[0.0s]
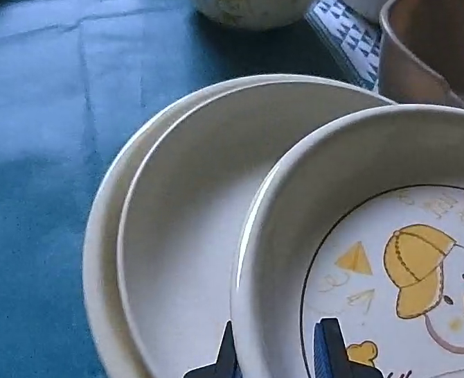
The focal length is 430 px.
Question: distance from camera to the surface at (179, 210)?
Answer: Depth: 16.8 centimetres.

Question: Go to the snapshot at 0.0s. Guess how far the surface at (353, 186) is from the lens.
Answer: It's about 14.7 centimetres away.

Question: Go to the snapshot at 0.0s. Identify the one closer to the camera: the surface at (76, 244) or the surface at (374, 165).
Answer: That would be the surface at (374, 165).

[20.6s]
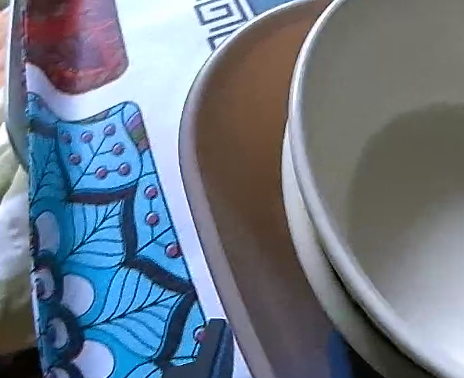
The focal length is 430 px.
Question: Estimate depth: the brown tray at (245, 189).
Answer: Depth: 10.0 centimetres.

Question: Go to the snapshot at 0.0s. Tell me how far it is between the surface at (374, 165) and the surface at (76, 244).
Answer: Around 13.2 centimetres, point to point.

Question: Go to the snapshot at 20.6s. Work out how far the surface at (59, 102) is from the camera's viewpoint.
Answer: The depth is 17.6 centimetres.

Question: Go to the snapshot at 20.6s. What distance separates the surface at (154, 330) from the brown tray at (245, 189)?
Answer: Estimated: 7.1 centimetres.

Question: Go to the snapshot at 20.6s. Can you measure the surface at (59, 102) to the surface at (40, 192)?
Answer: About 5.3 centimetres.

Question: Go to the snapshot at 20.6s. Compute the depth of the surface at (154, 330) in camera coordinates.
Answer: The camera is 14.2 centimetres from the surface at (154, 330).

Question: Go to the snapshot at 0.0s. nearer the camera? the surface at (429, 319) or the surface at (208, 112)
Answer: Going with the surface at (429, 319).

